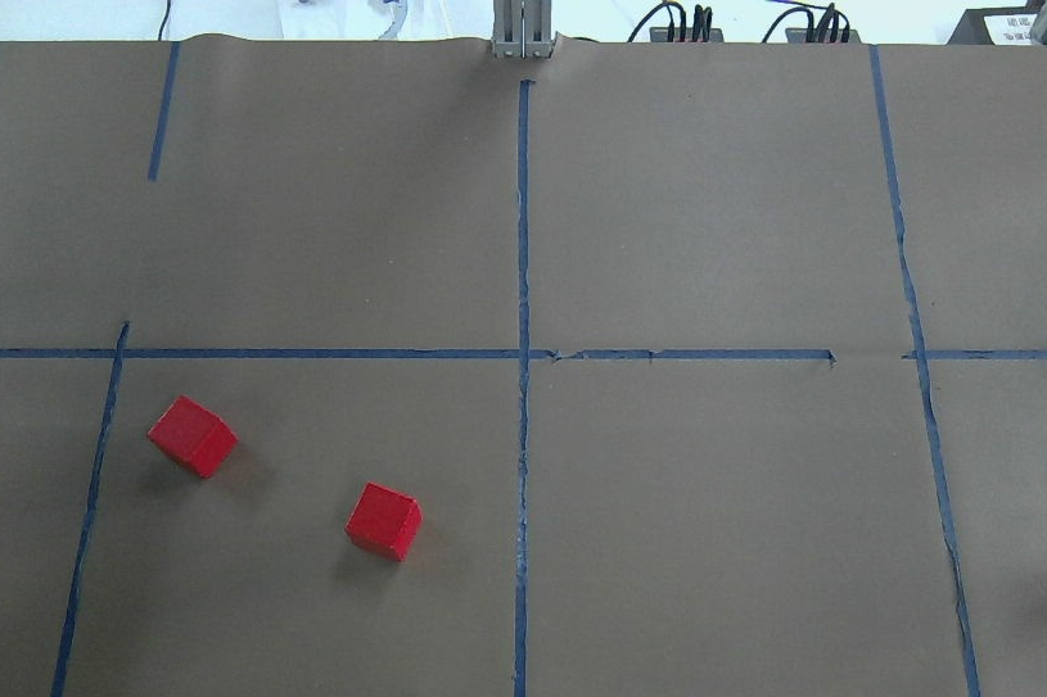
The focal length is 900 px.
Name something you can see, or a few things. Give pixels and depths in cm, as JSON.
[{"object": "aluminium frame post", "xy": [522, 30], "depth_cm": 99.1}]
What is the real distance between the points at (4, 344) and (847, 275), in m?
0.859
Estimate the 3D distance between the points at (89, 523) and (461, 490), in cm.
34.3
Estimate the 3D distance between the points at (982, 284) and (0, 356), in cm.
100.0
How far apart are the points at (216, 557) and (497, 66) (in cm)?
62.6
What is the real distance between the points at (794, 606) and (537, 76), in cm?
64.9
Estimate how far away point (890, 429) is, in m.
0.872
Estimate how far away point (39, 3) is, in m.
1.204
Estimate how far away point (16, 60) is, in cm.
102.6
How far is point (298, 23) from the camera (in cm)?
119.0
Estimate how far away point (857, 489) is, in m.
0.853
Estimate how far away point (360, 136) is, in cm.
98.9
